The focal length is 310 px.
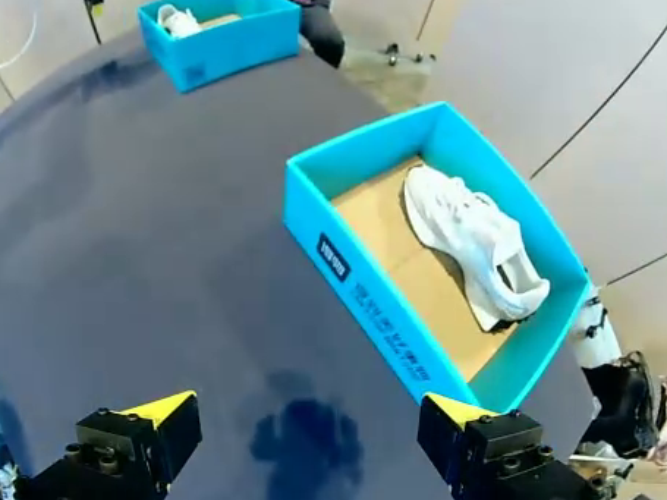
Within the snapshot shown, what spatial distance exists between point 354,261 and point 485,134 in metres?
1.688

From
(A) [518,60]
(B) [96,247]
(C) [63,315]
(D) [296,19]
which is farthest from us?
(A) [518,60]

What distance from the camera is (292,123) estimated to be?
552mm

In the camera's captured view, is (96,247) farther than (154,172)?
No

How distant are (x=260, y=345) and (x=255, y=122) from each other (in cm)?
40.6

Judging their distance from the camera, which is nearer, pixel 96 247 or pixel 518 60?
pixel 96 247

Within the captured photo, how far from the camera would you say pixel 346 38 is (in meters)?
2.161

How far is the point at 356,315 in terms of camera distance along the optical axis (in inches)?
16.00

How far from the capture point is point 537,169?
1.435m

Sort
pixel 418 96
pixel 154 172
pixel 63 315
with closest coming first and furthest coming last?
1. pixel 63 315
2. pixel 154 172
3. pixel 418 96

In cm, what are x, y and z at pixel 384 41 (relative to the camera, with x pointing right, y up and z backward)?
(44.2, 170.4, -207.7)

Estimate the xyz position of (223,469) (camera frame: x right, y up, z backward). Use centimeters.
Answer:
(-13.8, -27.8, -30.2)

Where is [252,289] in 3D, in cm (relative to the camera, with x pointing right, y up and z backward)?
(-11.0, -5.3, -41.1)

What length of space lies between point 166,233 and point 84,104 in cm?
51.4

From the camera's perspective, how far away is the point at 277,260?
0.434 m

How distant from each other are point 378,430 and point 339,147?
370 millimetres

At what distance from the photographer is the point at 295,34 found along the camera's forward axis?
60.4 centimetres

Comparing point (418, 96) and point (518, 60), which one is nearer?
point (518, 60)

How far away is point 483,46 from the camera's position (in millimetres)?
1191

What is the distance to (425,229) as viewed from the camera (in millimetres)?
461

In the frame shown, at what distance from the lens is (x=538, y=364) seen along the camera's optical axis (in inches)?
11.66

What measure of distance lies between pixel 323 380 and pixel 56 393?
1.366 ft

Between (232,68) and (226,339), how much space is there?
58.1 centimetres
